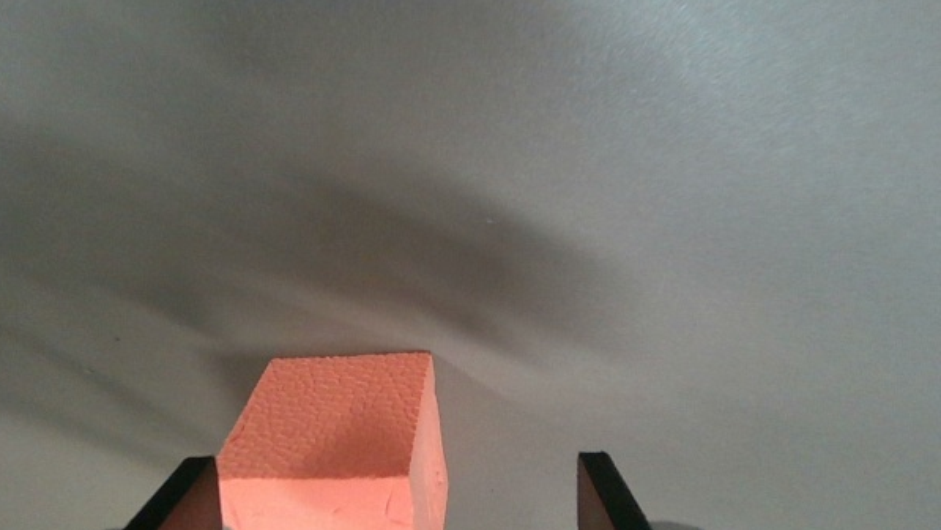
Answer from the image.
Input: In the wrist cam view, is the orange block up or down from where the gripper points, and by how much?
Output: up: 0.003 m
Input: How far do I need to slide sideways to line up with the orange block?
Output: left: 0.017 m
